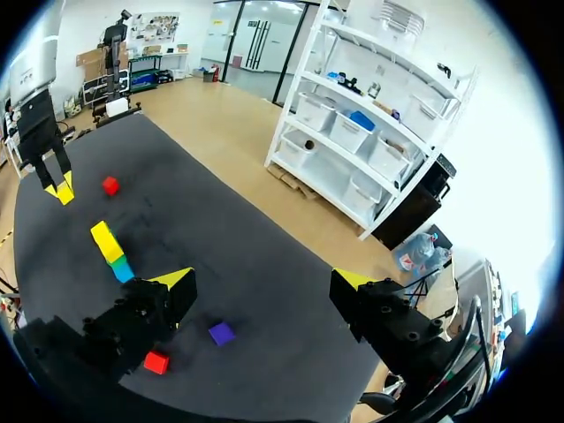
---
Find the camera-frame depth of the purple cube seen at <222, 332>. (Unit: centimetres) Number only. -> 22.4
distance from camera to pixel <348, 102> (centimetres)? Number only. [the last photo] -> 136.4
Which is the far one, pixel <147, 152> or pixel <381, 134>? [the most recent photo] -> pixel <381, 134>
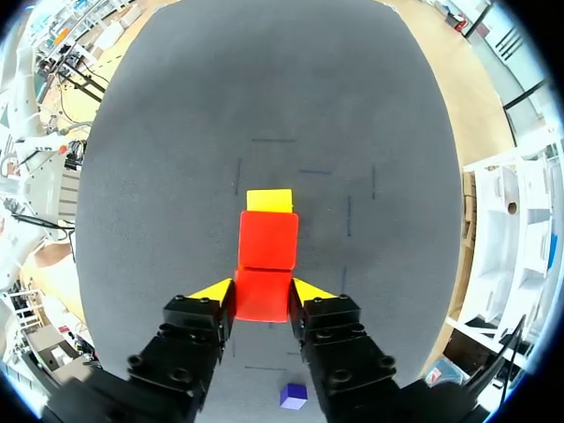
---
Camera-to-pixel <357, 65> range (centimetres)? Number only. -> 22.9
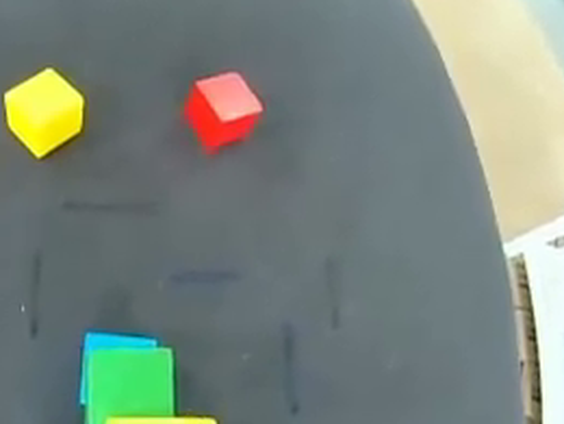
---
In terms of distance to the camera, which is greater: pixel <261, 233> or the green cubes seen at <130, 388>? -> pixel <261, 233>
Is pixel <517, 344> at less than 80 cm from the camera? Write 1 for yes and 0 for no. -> 1
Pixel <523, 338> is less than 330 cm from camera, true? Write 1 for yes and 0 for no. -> 1
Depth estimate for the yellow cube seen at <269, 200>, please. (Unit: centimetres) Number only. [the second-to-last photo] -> 12.9
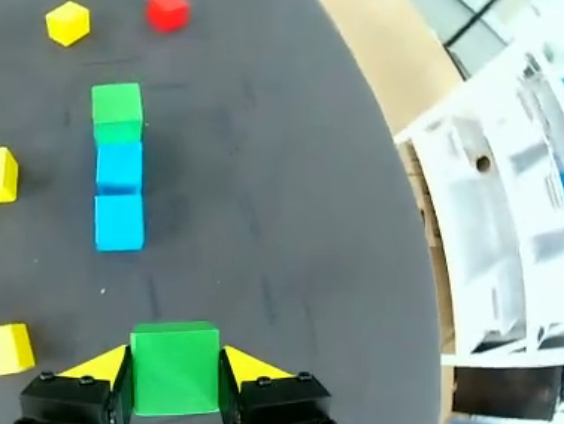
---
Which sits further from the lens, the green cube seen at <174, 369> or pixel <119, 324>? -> pixel <119, 324>
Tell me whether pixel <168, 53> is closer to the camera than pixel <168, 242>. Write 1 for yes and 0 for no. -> 0
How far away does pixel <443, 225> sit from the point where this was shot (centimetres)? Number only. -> 139.5
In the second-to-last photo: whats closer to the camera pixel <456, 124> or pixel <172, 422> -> pixel <172, 422>
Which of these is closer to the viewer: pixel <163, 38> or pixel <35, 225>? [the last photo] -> pixel <35, 225>
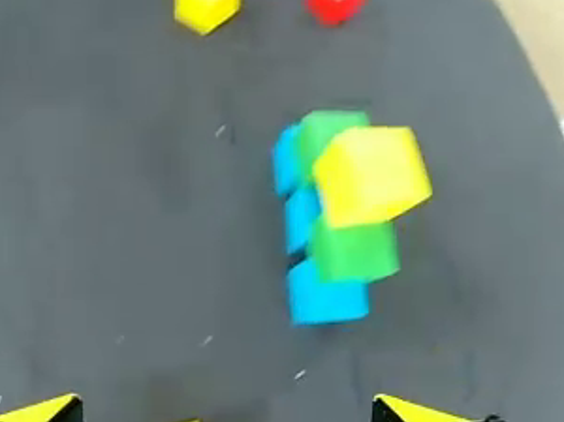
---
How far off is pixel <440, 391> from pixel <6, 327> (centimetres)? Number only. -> 25.5
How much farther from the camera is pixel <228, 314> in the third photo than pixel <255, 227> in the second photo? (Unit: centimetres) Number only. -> 13.5
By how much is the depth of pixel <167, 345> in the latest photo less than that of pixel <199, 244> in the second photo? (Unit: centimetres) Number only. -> 3.1
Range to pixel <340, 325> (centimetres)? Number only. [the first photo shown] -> 31.6
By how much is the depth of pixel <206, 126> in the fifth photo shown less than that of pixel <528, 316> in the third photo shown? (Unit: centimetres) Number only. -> 115.8
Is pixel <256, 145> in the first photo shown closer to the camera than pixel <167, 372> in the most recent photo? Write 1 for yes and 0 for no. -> 0
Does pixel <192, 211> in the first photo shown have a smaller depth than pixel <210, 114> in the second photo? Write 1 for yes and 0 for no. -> 0
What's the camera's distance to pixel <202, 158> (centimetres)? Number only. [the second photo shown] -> 22.2
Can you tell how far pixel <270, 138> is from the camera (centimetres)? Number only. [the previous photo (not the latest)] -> 27.6
